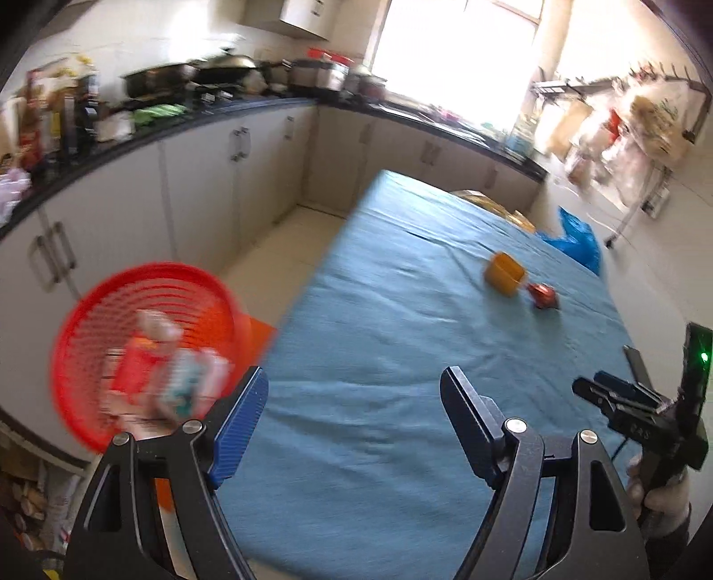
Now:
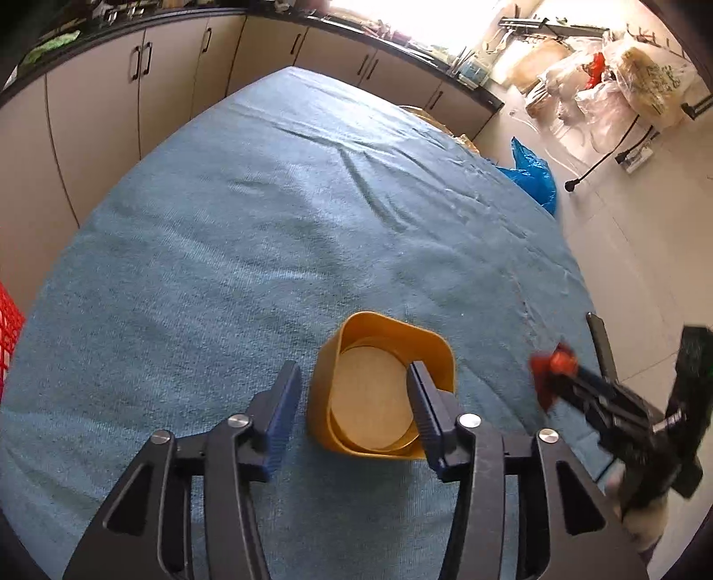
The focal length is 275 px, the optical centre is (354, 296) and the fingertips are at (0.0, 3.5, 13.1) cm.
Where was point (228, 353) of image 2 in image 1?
[424, 352]
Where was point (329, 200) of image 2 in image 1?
[450, 280]
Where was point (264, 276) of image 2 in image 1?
[431, 319]
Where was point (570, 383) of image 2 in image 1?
[587, 384]
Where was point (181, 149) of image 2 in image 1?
[356, 246]
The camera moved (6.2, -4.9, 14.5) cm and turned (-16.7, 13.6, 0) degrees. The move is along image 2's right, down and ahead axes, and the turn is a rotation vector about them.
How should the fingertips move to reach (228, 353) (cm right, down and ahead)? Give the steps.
Same point in image 1: (424, 352)
Lens distortion: too large to triangulate
Estimated depth ≈ 11.6 cm
Right of the camera ≈ -5.8 cm
Down from the camera ≈ 2.6 cm
Offset = (right, down, depth) − fingertips = (-5.8, 2.6, 11.6) − (0.0, 3.5, 13.1) = (-5.8, -0.9, -1.5) cm
Would closing now pinch that exact spot? no
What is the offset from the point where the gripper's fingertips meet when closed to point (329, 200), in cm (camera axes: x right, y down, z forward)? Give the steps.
Same point in image 1: (450, 280)
Lens distortion: too large to triangulate
Estimated depth ≈ 19.9 cm
Right of the camera ≈ -1.9 cm
Down from the camera ≈ -7.4 cm
Offset = (right, down, depth) − fingertips = (-1.9, -7.4, 19.9) − (0.0, 3.5, 13.1) = (-1.9, -10.9, 6.8) cm
Would closing now pinch that exact spot? no
